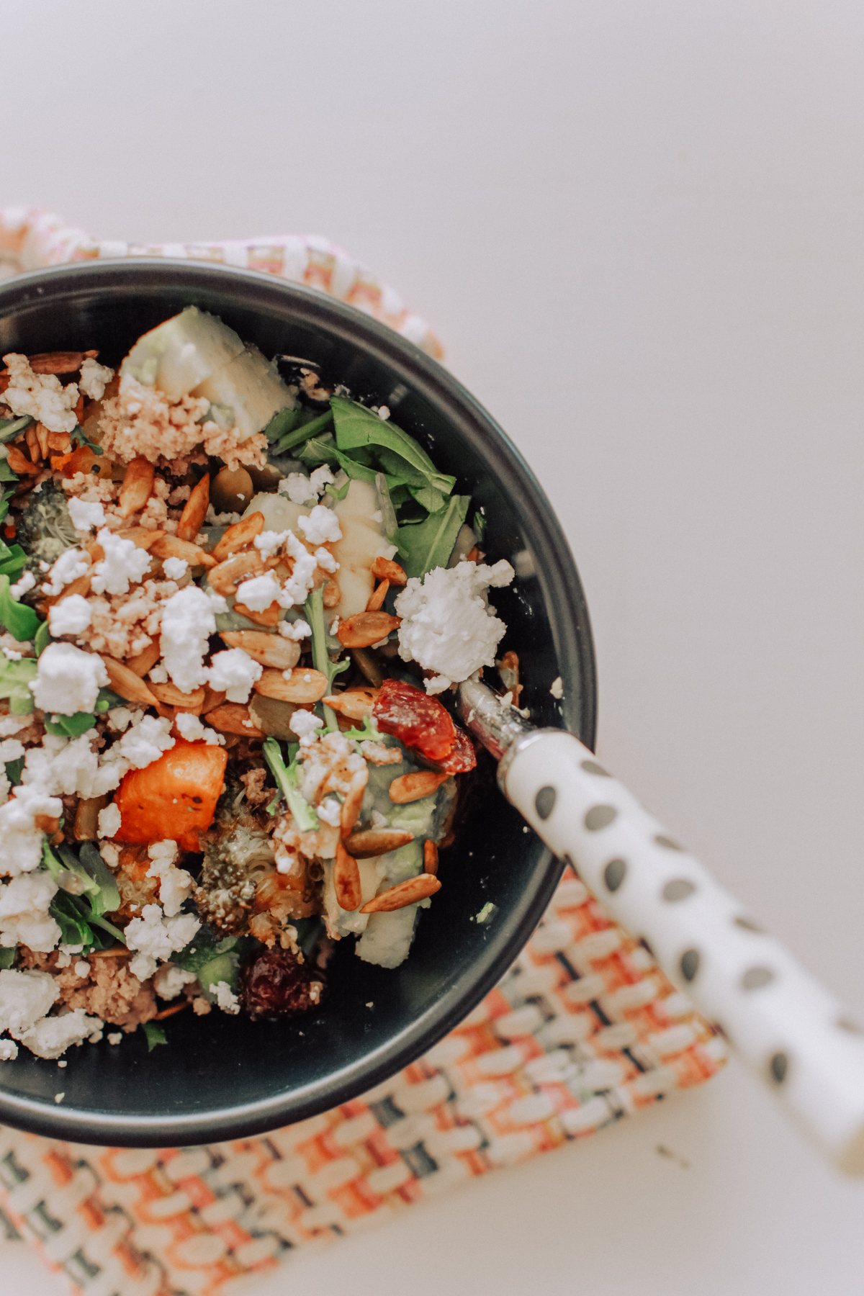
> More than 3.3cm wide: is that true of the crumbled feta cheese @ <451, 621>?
no
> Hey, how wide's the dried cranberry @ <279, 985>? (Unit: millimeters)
12mm
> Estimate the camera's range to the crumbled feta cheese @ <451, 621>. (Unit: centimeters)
21.4cm
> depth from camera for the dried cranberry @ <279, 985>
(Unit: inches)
8.8in
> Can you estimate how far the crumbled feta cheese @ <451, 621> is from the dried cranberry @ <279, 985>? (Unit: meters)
0.072m
